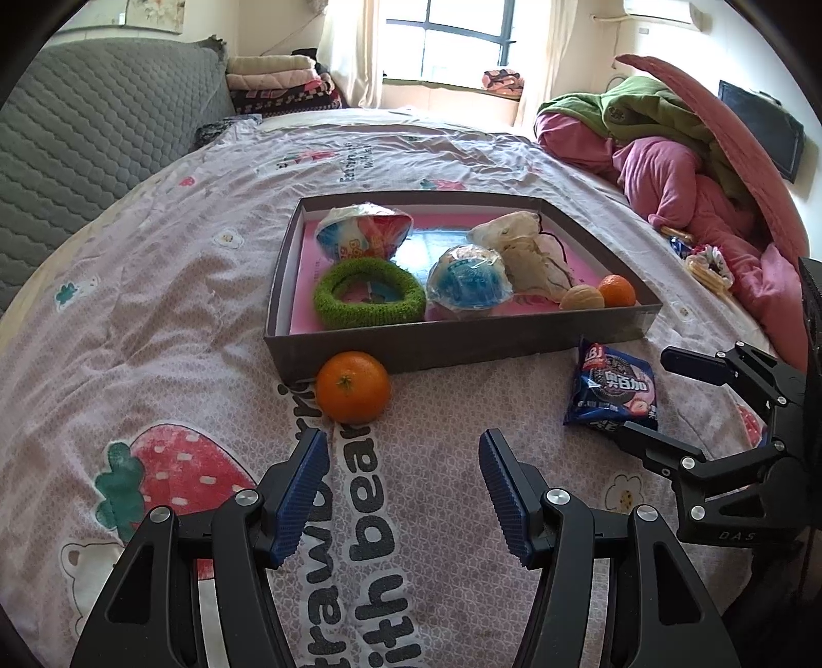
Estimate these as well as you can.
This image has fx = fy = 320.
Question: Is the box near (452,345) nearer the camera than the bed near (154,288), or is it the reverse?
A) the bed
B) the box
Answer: B

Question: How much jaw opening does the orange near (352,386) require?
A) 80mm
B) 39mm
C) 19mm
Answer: B

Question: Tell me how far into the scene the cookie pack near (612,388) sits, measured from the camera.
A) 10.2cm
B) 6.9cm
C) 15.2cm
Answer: C

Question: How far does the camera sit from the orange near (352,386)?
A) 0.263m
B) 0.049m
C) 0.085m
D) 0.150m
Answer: D

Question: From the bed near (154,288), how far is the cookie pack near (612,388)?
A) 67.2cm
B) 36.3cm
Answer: B

